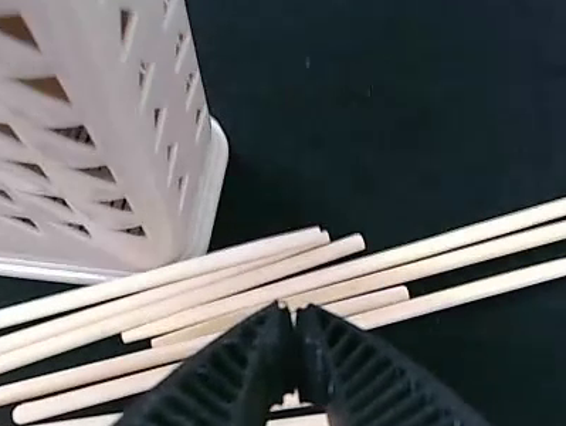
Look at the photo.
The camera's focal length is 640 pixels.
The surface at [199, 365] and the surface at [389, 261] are 11 cm apart.
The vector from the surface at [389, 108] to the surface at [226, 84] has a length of 6 cm.
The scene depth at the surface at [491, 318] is 20 cm.
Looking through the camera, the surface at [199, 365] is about 11 cm away.
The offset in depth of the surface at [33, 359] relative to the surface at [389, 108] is -4 cm.
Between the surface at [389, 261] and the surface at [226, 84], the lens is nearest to the surface at [389, 261].
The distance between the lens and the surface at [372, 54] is 26 cm.
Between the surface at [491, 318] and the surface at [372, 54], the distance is 12 cm.
